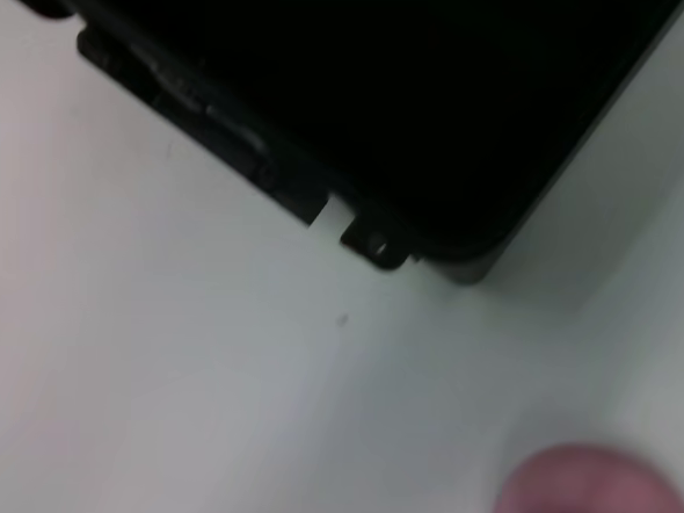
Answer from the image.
Determine the distance from the point at 13,488 to the peach @ 591,498. Answer in mm. No need to be exact.
241 mm

The point at 493,426 is less than 600 mm from camera, true? Write 1 for yes and 0 for no.
1

Is the camera more than 100 mm away from the peach @ 591,498? Write 1 for yes and 0 for no.
1

How far does the point at 278,141 lie from the point of view of this shot? Answer in mm. No need to be exact.
223 mm

How far is the point at 572,333 from me, looking through this camera? Answer in mm. No need to be exact.
289 mm

